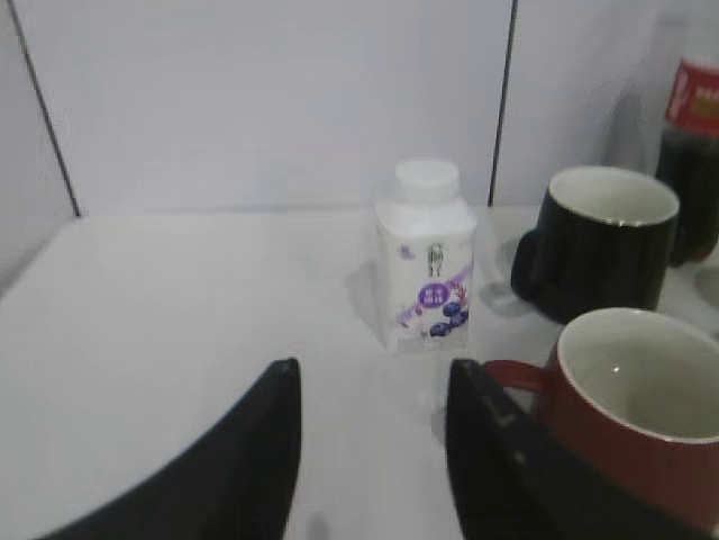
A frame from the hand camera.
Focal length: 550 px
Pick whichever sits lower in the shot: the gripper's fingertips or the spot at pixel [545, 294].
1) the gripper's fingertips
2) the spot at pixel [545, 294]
1
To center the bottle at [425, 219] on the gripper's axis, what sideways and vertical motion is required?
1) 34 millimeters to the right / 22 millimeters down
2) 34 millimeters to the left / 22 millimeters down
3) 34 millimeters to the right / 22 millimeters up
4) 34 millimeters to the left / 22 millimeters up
1
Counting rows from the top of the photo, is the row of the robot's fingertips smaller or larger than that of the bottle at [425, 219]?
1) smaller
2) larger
2
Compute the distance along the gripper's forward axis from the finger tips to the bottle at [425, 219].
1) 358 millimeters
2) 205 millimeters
2
